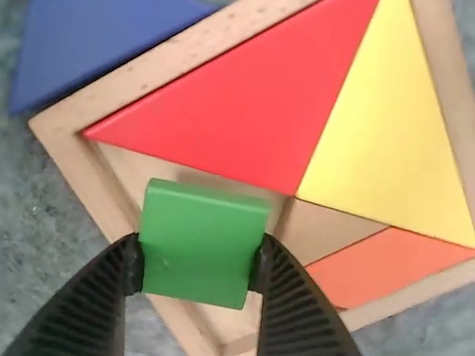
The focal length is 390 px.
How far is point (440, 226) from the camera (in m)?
0.139
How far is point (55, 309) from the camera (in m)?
0.091
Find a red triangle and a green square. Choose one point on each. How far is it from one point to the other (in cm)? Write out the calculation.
Red triangle: pixel (244, 118), depth ≈ 12.3 cm
Green square: pixel (200, 234), depth ≈ 11.8 cm
Offset across the image ≈ 3.8 cm
Depth offset = 12.3 − 11.8 = 0.5 cm
Straight-line distance = √(offset across the image² + depth offset²) = √(3.8² + 0.5²) = 3.8 cm
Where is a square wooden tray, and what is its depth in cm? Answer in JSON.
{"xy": [108, 176], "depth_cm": 13.5}
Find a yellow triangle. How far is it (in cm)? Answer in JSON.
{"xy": [383, 164], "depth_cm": 13.0}
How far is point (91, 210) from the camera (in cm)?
13.5
